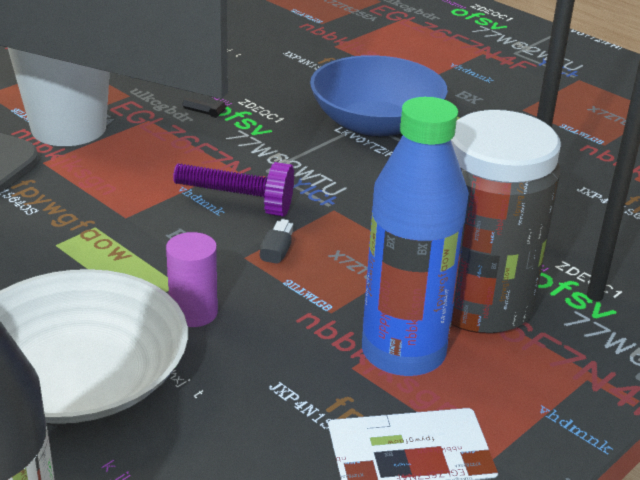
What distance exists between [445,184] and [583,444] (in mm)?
169

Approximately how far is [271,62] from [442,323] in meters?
0.44

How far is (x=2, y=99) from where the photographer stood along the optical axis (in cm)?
92.6

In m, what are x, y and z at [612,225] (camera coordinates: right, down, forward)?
(0.187, -0.009, 0.688)

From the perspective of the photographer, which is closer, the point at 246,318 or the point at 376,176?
the point at 246,318

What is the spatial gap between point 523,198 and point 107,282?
10.32 inches

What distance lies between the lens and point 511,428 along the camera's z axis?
0.62 m

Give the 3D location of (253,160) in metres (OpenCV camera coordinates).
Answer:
(-0.053, -0.063, 0.858)

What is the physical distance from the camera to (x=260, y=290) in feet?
2.36

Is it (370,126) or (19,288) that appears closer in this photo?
(19,288)

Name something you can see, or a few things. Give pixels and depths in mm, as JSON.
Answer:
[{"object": "jar", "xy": [503, 217], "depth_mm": 632}]

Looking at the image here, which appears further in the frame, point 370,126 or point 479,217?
point 370,126

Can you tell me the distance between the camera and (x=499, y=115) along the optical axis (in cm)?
66.1

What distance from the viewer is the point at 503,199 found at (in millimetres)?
626

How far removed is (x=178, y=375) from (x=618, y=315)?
291mm

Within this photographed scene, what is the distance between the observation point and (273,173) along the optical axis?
773 mm

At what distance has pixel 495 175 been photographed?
621 millimetres

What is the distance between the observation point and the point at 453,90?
0.97 metres
